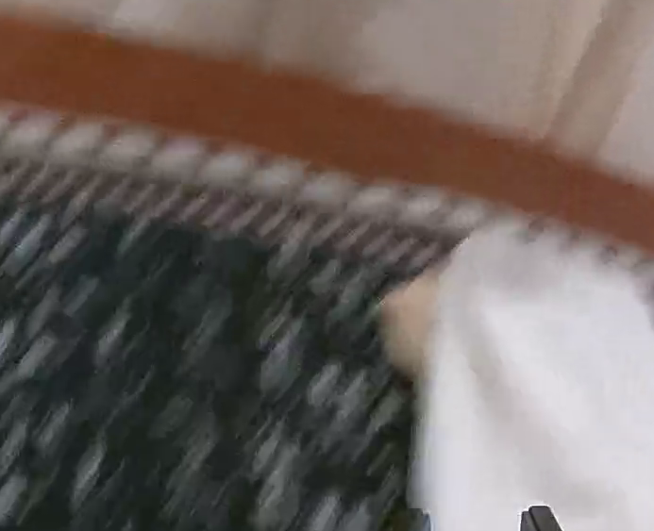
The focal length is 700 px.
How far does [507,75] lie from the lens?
406 millimetres

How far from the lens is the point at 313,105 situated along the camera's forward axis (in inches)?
15.20

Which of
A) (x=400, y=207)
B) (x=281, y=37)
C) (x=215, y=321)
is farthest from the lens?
(x=281, y=37)

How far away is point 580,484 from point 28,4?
396mm

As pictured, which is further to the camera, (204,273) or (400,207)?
(400,207)

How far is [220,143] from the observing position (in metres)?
0.34

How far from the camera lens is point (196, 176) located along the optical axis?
1.024ft

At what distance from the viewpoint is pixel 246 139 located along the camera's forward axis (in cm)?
34.7

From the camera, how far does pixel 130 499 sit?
20.8 cm

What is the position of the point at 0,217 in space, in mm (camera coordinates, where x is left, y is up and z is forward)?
(136, 22, 268)

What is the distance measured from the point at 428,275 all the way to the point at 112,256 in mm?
132

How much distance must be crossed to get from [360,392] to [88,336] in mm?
102

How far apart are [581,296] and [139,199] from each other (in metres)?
0.20

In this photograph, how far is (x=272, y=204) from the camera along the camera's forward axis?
0.31 meters

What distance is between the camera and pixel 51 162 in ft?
0.97

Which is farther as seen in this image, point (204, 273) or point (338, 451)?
point (204, 273)

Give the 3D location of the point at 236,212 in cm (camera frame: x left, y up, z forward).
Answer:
(3.9, 2.3, 30.3)

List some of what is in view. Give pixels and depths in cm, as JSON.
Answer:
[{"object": "folded white cloth", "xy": [605, 405], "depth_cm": 26.2}, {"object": "dark speckled tablecloth", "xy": [27, 376], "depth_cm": 22.7}]
